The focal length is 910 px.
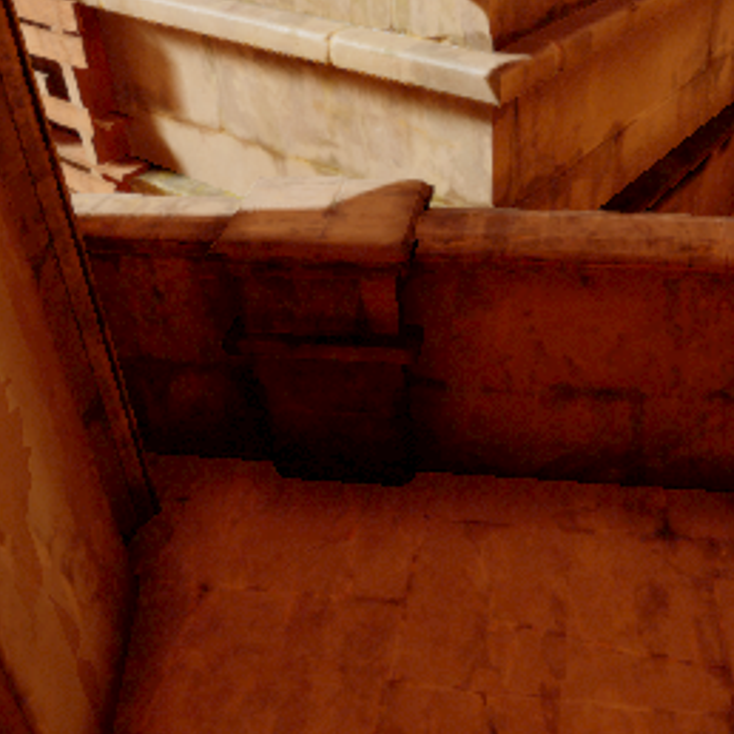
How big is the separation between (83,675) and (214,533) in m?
0.95

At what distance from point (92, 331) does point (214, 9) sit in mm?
2196

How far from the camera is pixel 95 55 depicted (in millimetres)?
5800

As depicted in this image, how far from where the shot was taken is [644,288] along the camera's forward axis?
10.6ft

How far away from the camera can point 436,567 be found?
3.61 metres

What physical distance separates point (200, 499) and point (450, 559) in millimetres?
1119

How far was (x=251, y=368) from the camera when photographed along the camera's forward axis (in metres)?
3.71

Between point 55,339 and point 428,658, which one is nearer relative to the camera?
point 55,339

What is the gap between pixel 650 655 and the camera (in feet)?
10.5

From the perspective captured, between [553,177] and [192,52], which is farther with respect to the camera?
[192,52]

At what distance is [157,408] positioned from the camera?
13.5ft

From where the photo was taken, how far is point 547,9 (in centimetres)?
402

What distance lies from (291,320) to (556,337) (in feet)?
3.32

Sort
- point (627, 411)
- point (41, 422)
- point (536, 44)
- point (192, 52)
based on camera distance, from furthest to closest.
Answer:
point (192, 52)
point (536, 44)
point (627, 411)
point (41, 422)

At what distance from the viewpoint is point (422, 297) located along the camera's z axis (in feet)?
11.3

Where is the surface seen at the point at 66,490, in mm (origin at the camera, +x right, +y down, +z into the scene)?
(-908, 361, 2948)

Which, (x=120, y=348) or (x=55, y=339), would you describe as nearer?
(x=55, y=339)

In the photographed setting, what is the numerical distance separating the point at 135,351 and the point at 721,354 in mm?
2376

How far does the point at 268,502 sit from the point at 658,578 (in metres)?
1.61

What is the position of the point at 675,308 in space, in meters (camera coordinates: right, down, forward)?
(1.14, -0.22, 3.25)

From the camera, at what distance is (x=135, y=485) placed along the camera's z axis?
381 centimetres

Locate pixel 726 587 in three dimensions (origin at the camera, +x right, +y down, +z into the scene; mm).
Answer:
(1349, 803, 3384)

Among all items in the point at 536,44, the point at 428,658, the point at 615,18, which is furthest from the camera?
the point at 615,18
